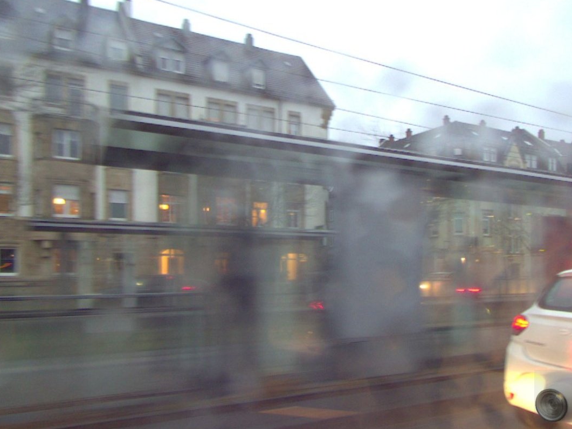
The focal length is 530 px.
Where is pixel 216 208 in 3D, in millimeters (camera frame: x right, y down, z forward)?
(-657, -50, 5086)

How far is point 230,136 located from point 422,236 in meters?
2.52

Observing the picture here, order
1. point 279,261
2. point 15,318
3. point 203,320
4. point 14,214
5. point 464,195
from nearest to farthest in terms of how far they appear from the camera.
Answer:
point 203,320
point 279,261
point 464,195
point 15,318
point 14,214

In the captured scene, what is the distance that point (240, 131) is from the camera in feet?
16.7

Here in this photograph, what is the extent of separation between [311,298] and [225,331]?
1219mm

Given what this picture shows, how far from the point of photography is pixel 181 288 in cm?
474

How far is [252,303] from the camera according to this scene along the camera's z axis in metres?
5.70

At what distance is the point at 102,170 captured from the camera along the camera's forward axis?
3603 cm

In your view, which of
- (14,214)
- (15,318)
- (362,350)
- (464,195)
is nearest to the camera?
(362,350)

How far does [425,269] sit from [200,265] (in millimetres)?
2731

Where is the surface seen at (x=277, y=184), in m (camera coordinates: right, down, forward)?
(-0.08, -0.29, 5.36)

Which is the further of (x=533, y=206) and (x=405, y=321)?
(x=533, y=206)

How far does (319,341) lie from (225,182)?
189 centimetres

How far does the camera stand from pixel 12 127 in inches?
1323

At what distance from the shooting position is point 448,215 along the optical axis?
6.13m

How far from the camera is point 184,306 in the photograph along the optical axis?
484 cm

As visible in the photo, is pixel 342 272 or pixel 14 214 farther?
pixel 14 214

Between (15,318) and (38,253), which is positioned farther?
(38,253)

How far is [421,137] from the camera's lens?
6.13m

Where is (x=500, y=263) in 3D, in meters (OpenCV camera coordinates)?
(2.82, 0.62, 6.89)

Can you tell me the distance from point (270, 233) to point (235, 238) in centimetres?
37

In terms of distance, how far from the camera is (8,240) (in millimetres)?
32825

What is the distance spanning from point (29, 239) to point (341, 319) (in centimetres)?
3241
